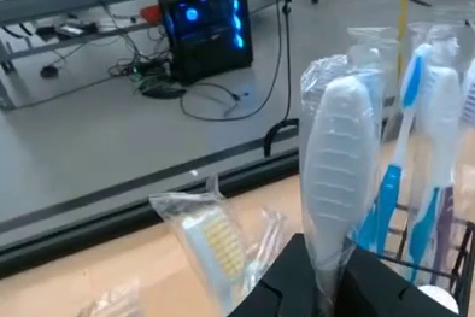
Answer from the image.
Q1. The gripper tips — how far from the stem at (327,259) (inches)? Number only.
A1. 0.9

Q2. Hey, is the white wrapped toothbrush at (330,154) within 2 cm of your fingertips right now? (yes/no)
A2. No

